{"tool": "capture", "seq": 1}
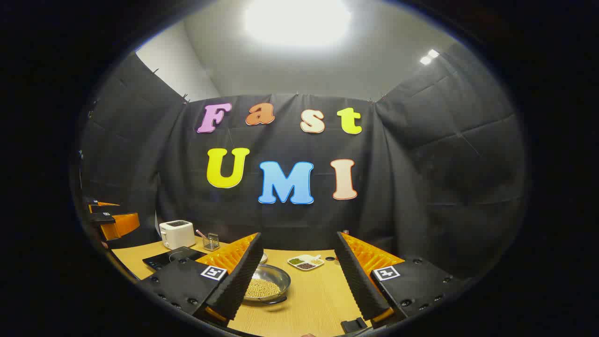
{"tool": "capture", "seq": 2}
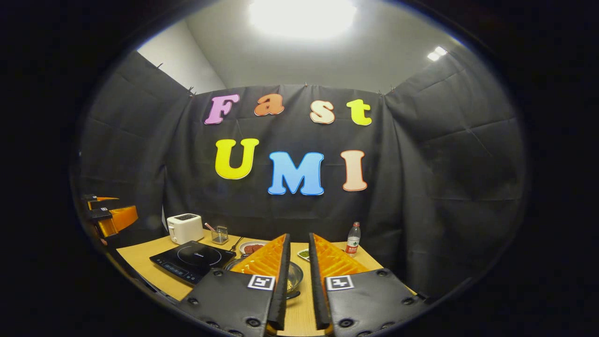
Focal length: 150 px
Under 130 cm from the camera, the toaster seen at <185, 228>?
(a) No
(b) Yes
b
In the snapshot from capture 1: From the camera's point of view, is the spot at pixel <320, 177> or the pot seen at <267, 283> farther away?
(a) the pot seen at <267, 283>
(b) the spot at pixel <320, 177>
b
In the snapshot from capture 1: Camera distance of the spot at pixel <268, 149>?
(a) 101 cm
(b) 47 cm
a
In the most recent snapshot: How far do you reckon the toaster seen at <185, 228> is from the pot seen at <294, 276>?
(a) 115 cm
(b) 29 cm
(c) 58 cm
c
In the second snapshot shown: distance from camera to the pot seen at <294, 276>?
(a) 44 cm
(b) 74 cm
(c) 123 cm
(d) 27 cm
a
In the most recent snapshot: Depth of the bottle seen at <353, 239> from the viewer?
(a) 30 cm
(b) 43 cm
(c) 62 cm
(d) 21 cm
c
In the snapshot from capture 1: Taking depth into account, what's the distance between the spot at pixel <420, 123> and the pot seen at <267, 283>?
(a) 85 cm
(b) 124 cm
b
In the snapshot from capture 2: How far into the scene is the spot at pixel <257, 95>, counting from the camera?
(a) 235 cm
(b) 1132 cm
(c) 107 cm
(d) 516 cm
c
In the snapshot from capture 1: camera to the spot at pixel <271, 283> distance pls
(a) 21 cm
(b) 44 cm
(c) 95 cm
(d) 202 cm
b
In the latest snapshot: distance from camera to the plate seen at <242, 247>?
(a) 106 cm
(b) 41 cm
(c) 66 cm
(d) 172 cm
c
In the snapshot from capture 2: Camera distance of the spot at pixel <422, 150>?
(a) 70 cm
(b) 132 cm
a
